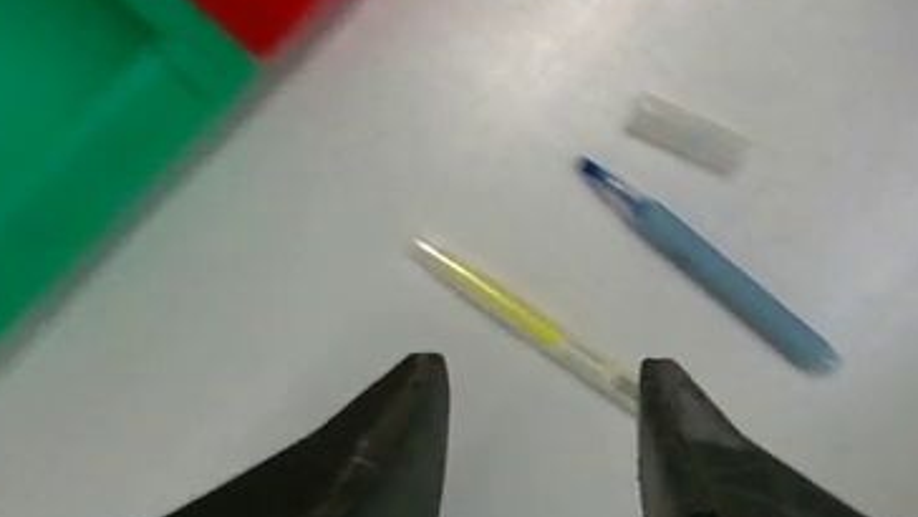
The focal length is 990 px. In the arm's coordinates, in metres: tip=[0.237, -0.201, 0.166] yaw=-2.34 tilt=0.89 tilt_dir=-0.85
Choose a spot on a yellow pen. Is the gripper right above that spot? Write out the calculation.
Yellow pen: pixel (523, 324)
Spot straight below the gripper: (512, 315)
Gap right in the image ≈ 0.004 m
Gap up in the image ≈ -0.002 m
Image right, in the arm's axes = (cos(yaw), sin(yaw)) = (cos(-2.34), sin(-2.34)) = (-0.696, -0.718)
Image up, in the arm's axes = (-sin(yaw), cos(yaw)) = (0.718, -0.696)
Move = gap right × image right + gap up × image up = 0.004 × (-0.696, -0.718) + (-0.002) × (0.718, -0.696) = (-0.004, -0.001) m
Goal = tip + move = (0.237, -0.201) + (-0.004, -0.001) = (0.233, -0.202) m
Length of the move = √((-0.004)² + (-0.001)²) = 0.004 m
Lined up (within 0.02 m)? 0.004 < 0.02, so yes
